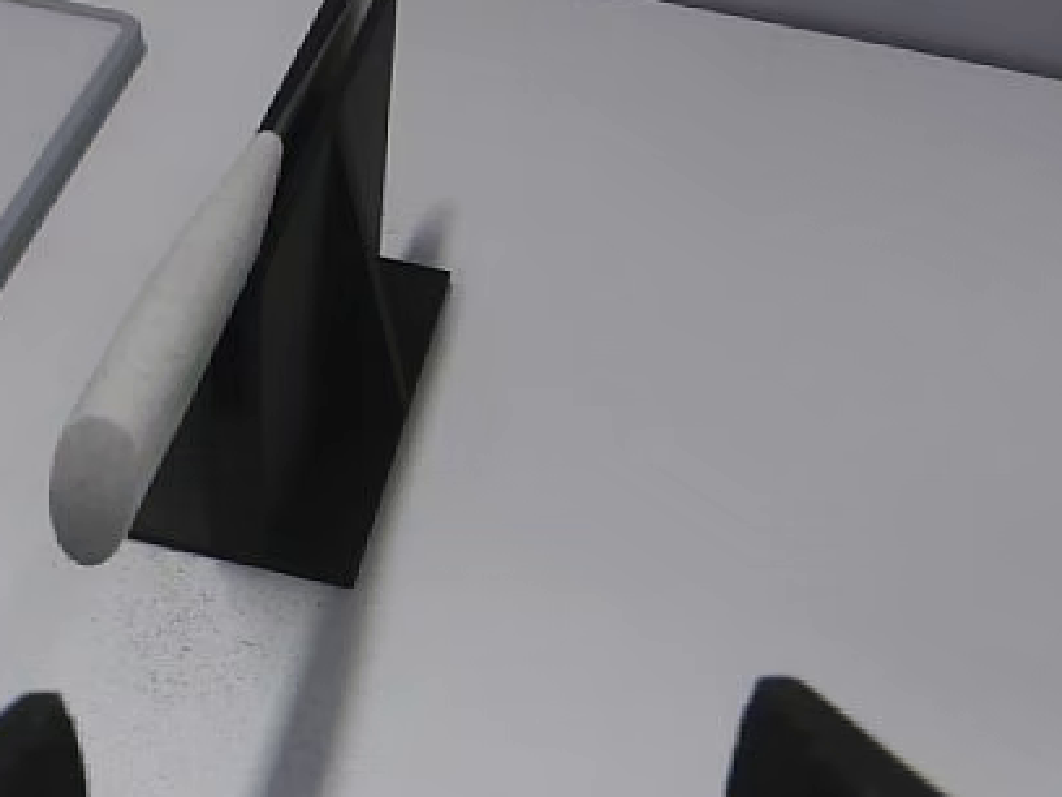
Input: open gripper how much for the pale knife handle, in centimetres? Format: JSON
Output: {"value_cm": 2.0}
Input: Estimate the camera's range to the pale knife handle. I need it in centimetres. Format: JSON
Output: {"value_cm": 25.1}
